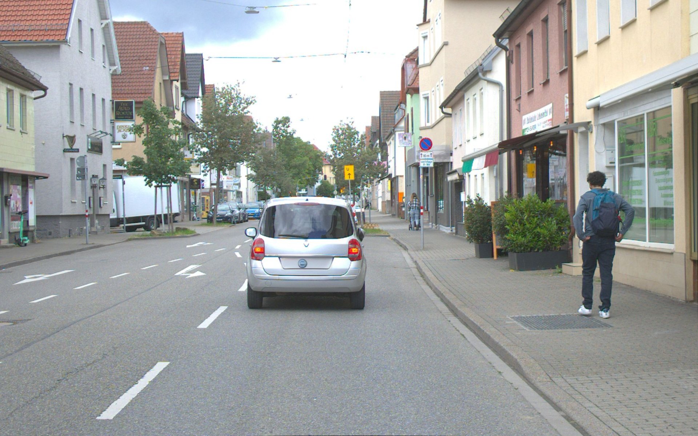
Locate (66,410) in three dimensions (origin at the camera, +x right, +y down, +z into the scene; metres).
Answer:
(-2.01, 1.40, 8.96)

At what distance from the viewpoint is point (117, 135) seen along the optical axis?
60.4 metres

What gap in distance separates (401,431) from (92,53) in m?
48.3

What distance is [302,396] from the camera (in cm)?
970

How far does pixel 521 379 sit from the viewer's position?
1086 centimetres

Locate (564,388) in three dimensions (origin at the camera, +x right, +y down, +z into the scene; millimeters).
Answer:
(1767, 1414, 10110)

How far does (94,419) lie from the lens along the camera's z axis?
867 centimetres

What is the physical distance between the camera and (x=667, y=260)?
17056mm

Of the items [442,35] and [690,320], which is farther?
[442,35]

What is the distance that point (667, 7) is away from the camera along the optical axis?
17.0m

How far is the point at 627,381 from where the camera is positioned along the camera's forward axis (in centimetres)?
1020

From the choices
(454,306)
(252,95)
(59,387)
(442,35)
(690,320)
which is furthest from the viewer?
(252,95)

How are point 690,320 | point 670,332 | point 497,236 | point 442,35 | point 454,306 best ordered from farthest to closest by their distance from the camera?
point 442,35 → point 497,236 → point 454,306 → point 690,320 → point 670,332

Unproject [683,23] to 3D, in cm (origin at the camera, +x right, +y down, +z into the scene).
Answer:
(440, -246, 1626)

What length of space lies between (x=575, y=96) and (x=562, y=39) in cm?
177

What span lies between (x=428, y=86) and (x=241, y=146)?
12.7 metres

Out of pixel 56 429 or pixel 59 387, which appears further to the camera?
pixel 59 387

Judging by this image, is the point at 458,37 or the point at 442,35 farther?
the point at 442,35

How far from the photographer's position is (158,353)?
12.4m

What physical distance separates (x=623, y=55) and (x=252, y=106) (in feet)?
199

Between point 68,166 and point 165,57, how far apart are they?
2618 cm

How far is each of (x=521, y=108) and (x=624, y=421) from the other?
23488 mm

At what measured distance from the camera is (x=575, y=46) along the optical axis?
24731 millimetres
